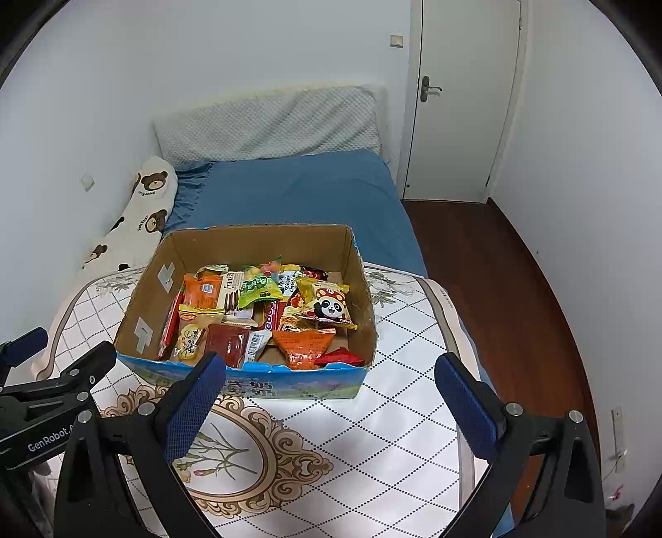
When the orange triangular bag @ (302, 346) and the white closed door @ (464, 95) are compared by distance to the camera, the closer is the orange triangular bag.
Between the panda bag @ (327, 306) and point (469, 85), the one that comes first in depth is the panda bag @ (327, 306).
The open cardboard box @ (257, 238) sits 17.3 inches from the camera.
